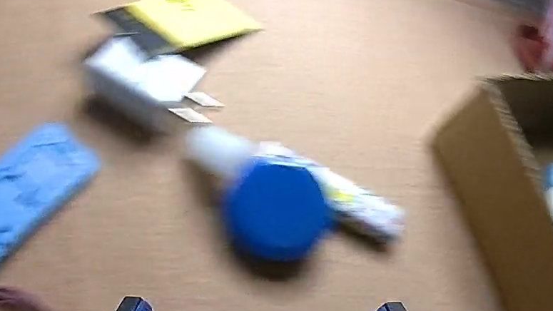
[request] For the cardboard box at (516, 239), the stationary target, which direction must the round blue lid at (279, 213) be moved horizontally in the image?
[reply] right
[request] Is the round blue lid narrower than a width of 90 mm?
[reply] yes
